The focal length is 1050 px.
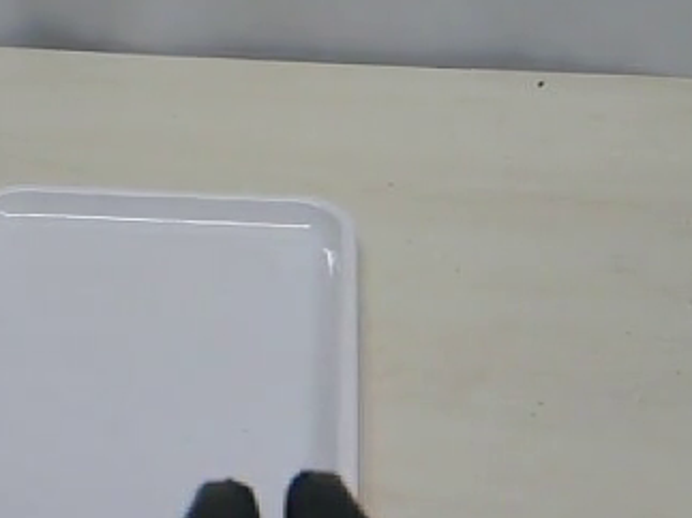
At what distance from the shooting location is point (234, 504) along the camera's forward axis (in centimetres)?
10.6

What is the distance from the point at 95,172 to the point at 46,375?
18.0 centimetres

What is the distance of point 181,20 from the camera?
27.98 inches

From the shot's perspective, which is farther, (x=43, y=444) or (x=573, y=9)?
(x=573, y=9)

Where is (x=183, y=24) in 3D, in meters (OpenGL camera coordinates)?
(-0.110, 0.158, -0.713)

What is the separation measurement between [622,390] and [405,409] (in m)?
0.092

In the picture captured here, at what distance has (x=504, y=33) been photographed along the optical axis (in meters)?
0.717

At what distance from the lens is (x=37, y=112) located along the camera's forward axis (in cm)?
64.1

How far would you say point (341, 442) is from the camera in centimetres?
40.1

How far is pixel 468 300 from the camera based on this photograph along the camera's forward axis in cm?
50.0

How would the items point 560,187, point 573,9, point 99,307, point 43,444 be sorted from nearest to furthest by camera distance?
point 43,444 < point 99,307 < point 560,187 < point 573,9

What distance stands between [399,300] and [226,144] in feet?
0.586

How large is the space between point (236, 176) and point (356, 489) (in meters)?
0.251

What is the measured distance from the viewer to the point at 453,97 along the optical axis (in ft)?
2.271

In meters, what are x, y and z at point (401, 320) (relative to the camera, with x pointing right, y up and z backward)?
(0.025, -0.028, -0.484)

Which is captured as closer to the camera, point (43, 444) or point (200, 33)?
point (43, 444)

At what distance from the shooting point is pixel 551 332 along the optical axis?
19.05 inches

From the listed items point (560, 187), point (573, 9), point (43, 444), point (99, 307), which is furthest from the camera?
point (573, 9)

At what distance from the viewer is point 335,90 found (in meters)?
0.692

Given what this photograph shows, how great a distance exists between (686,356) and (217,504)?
404 millimetres

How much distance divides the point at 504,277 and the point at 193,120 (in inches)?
8.97

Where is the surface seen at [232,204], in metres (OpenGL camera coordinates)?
(-0.058, 0.028, -0.541)

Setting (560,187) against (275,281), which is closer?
(275,281)
